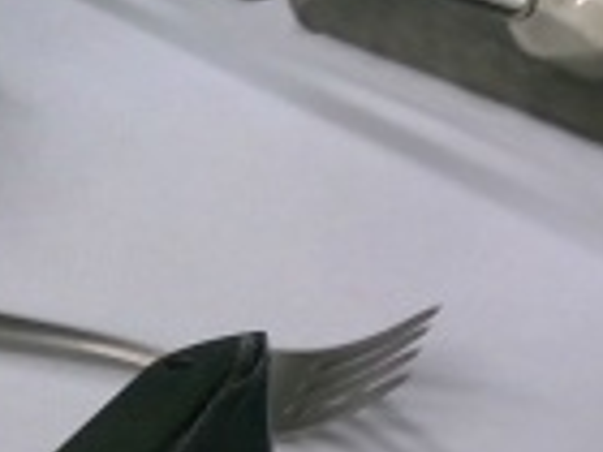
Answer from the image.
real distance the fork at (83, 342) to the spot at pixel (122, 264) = 3.0 cm
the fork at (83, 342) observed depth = 22.7 cm
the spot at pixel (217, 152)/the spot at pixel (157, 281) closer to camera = the spot at pixel (157, 281)
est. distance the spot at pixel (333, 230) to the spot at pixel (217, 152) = 5.6 cm
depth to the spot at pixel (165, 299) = 23.5 cm
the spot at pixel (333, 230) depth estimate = 23.7 cm
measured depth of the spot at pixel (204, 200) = 26.3 cm
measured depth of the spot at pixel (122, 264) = 25.1 cm
